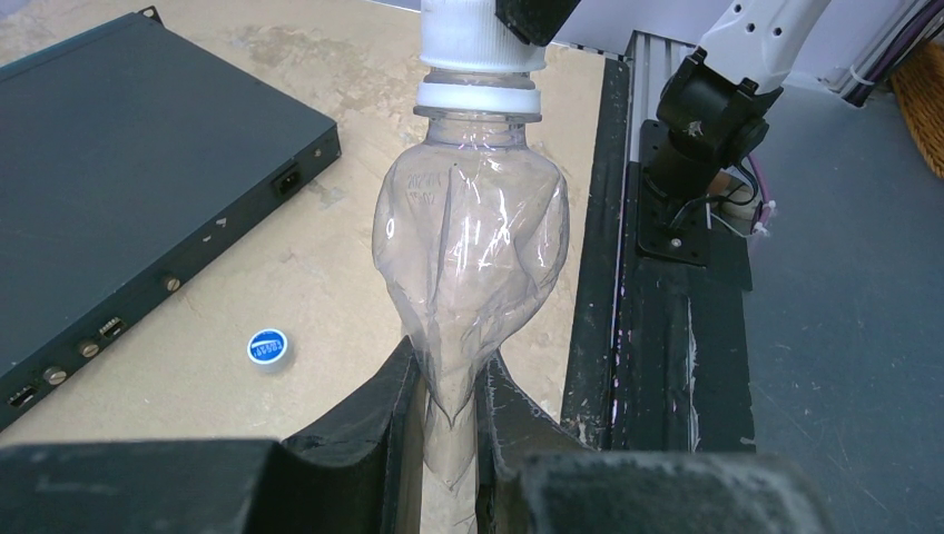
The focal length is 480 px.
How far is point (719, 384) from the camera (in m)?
0.39
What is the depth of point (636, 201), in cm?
49.9
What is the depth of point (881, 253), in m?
0.50
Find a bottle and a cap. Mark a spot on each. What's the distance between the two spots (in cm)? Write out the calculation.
Bottle: at (470, 216), depth ~ 11.1 cm
Cap: at (266, 347), depth ~ 35.9 cm
Gap across the image ~ 17.2 cm
Depth gap = 35.9 - 11.1 = 24.8 cm
Distance = sqrt(gap across the image**2 + depth gap**2) = sqrt(17.2**2 + 24.8**2) = 30.2 cm
